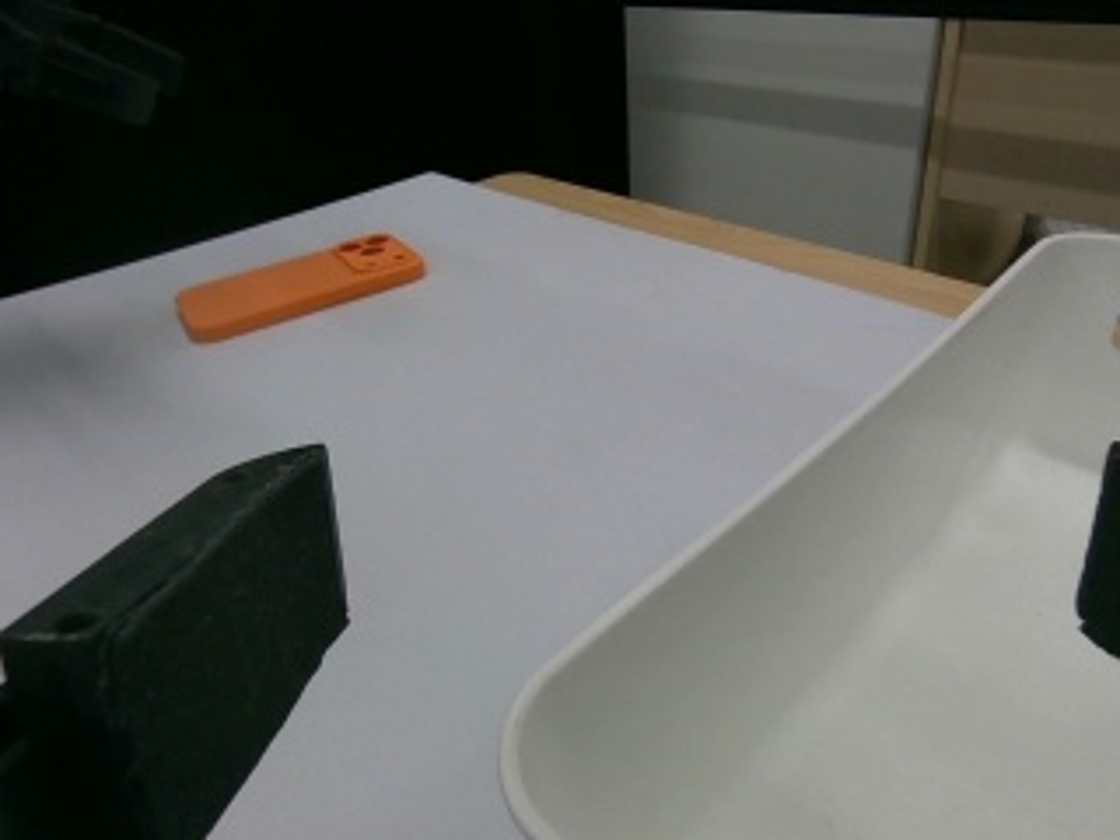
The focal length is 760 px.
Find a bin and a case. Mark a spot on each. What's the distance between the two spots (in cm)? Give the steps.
Bin: pixel (810, 579), depth ≈ 19.9 cm
Case: pixel (302, 292), depth ≈ 48.1 cm
Difference in the image plane ≈ 28.6 cm
Depth difference = 48.1 - 19.9 = 28.2 cm
Straight-line distance = √(difference in the image plane² + depth difference²) = √(28.6² + 28.2²) = 40.2 cm
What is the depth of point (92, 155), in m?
0.945
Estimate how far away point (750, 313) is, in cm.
44.5
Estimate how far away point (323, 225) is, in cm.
62.0
